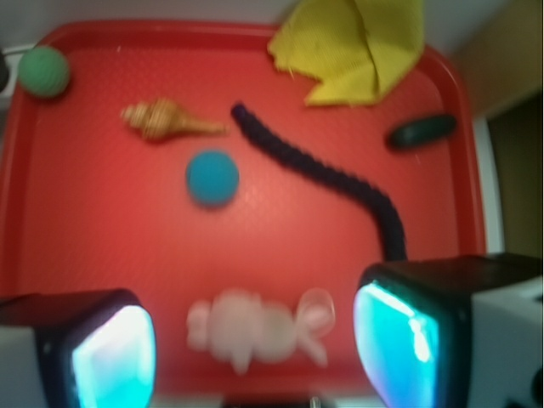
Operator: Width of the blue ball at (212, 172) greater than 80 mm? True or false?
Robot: false
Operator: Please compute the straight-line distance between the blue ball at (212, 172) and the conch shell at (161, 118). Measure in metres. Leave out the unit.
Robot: 0.06
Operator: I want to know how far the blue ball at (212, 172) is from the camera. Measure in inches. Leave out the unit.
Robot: 8
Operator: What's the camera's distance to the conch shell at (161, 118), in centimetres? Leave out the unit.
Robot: 21
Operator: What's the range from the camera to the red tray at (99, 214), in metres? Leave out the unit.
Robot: 0.22
